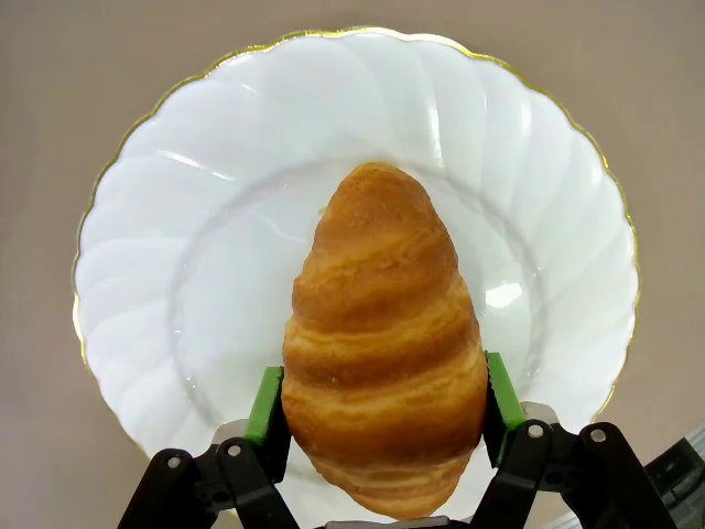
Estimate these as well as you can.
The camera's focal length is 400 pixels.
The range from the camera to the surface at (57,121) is 4.6 inches.
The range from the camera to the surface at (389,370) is 3.9 inches.
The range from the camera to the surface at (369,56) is 4.0 inches.
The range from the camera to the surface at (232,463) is 3.6 inches.
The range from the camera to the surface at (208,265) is 5.1 inches.
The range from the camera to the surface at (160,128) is 4.2 inches.
